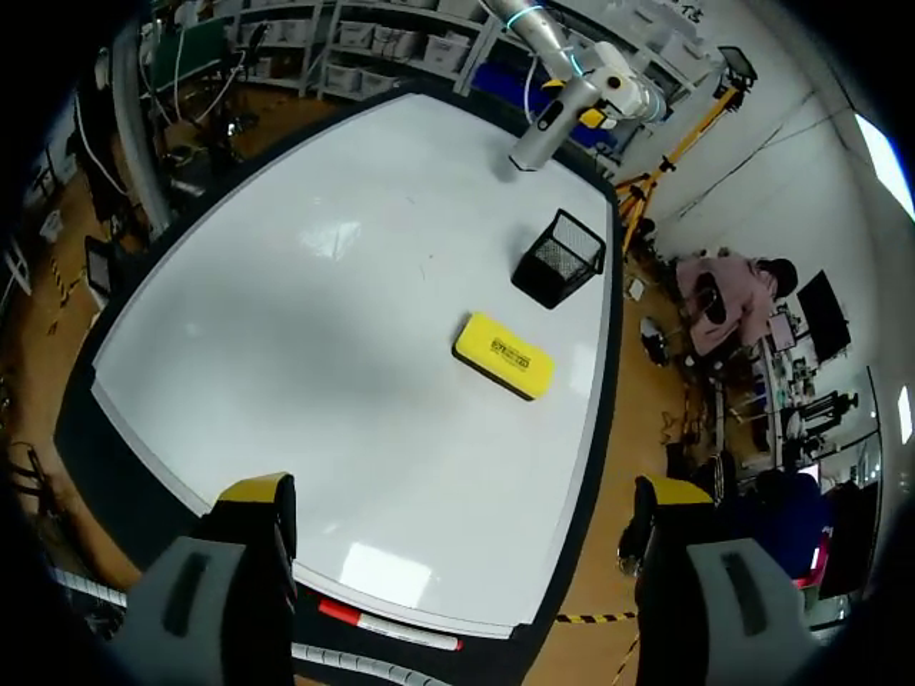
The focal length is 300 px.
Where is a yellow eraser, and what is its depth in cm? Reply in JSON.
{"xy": [488, 346], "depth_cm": 30.8}
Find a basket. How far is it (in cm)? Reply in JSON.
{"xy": [564, 257], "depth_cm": 31.8}
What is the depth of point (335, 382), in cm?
26.2
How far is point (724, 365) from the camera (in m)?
1.595
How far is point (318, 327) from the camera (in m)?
0.274
